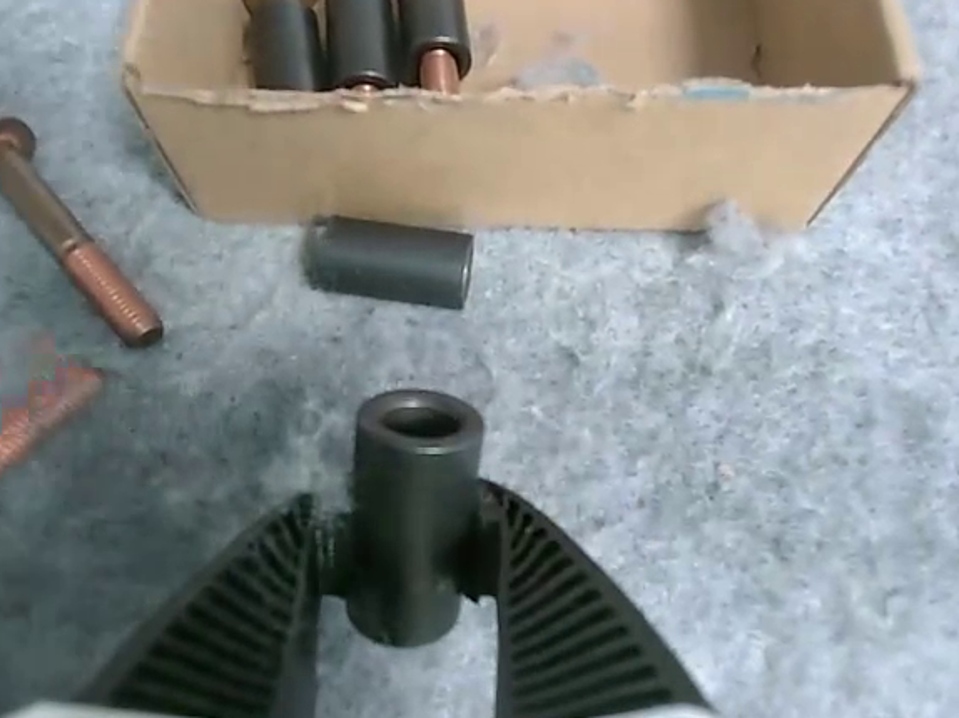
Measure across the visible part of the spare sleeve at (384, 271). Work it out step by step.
True size ≈ 1.7 cm
Opposite edges: (380, 300), (391, 223)
Apparent size = √((391 - 380)² + (300 - 223)²) = 78 px
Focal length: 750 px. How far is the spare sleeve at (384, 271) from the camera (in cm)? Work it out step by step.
Distance from the camera = focal length · true size / apparent size = 750 · 1.7 / 78 = 16.3 cm
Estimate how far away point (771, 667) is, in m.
0.14
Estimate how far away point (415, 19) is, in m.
0.19
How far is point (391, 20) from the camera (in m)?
0.20
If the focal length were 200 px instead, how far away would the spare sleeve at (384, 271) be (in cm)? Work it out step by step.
Distance from the camera = focal length · true size / apparent size = 200 · 1.7 / 78 = 4.4 cm
